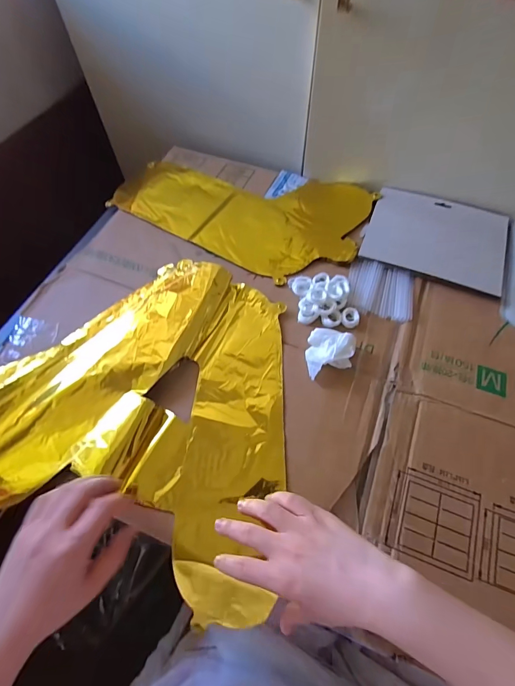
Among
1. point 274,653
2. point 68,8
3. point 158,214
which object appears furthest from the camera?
point 68,8

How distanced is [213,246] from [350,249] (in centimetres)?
20.3

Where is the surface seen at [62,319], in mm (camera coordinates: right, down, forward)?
(-264, -31, 479)

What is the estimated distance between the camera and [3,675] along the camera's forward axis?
0.824ft

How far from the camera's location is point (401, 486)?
368 millimetres

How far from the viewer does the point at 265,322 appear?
459 mm

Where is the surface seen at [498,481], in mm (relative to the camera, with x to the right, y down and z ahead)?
(254, 146, 373)

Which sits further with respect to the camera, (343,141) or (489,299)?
(343,141)

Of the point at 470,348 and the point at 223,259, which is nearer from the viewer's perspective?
the point at 470,348

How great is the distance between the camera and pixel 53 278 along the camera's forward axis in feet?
1.65

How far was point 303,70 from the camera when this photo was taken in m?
0.62

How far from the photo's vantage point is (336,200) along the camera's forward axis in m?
0.58

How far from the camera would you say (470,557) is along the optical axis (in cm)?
34.0

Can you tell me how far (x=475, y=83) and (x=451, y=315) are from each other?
38.9 cm

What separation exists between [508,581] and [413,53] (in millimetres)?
726

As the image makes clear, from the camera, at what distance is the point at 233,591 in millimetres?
336

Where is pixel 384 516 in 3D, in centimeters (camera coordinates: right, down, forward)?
(12.7, 17.5, 35.5)

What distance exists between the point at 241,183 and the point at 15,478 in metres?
0.54

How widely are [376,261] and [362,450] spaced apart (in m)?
0.27

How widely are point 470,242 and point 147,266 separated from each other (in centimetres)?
48.2

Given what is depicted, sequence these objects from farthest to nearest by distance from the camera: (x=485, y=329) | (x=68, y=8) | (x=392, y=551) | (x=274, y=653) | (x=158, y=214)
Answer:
1. (x=68, y=8)
2. (x=158, y=214)
3. (x=485, y=329)
4. (x=274, y=653)
5. (x=392, y=551)

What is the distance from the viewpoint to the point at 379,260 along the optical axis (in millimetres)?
510

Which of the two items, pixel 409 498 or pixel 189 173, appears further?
pixel 189 173
